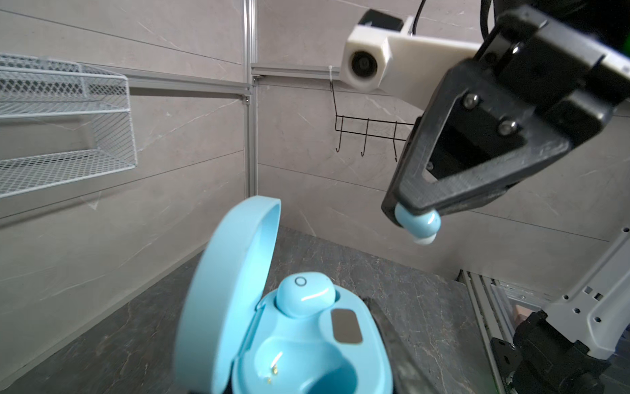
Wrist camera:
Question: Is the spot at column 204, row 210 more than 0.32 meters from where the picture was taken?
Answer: Yes

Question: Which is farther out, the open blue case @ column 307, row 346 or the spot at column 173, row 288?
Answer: The spot at column 173, row 288

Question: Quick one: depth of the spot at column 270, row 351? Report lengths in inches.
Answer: 2.5 inches

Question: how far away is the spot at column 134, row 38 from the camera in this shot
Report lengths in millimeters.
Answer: 421 millimeters

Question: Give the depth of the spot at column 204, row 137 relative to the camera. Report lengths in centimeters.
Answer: 62.6 centimeters

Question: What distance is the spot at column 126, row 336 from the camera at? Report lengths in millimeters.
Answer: 424 millimeters

